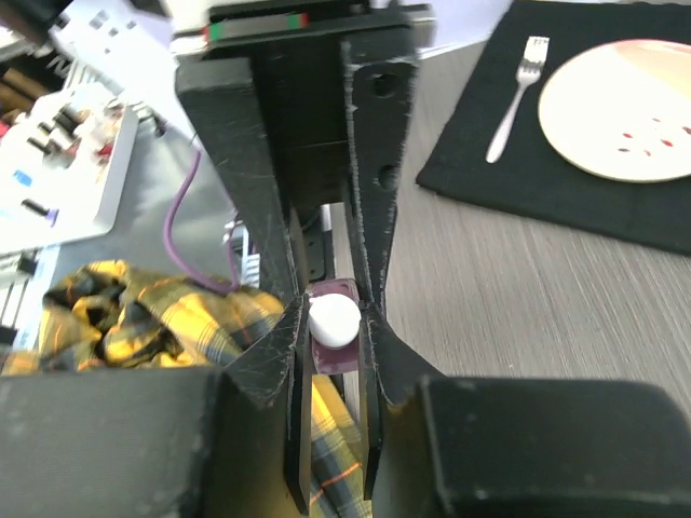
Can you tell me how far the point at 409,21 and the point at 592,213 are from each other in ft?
1.35

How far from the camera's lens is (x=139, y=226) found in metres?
0.65

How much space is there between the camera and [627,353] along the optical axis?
0.39 meters

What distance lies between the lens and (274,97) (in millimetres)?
136

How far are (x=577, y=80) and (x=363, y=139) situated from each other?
1.687ft

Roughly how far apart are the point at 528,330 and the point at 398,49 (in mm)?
378

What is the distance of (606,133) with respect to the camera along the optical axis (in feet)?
1.58

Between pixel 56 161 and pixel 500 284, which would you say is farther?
pixel 56 161

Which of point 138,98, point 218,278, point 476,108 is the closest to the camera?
point 138,98

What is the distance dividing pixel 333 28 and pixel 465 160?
0.44 m

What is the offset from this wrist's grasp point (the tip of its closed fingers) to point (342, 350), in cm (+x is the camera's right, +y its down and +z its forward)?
(0.2, 0.9, -2.4)

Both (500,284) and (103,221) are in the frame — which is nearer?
(500,284)

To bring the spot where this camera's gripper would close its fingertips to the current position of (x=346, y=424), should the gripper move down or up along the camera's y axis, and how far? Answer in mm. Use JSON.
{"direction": "down", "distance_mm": 141}

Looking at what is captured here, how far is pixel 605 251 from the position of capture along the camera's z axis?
0.44 meters

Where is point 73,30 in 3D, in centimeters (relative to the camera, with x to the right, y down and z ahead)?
(-23.6, -19.7, 36.1)

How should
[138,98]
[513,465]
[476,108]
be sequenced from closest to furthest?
[513,465], [138,98], [476,108]

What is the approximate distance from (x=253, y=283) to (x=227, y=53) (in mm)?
444

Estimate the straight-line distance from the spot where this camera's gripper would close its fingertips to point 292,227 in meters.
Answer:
0.03

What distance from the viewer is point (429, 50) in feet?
2.11

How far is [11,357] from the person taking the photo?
0.57 meters

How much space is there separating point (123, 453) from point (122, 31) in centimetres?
44.9

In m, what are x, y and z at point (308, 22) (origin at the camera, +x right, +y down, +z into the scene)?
(-0.011, -0.070, 0.124)

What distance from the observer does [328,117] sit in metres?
0.15

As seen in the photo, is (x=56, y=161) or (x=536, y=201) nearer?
(x=536, y=201)

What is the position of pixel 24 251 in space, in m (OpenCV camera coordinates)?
(-0.543, -0.011, 0.704)

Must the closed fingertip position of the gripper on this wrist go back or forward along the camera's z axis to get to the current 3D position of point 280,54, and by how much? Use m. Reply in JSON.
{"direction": "back", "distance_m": 0.028}

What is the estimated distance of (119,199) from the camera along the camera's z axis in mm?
688
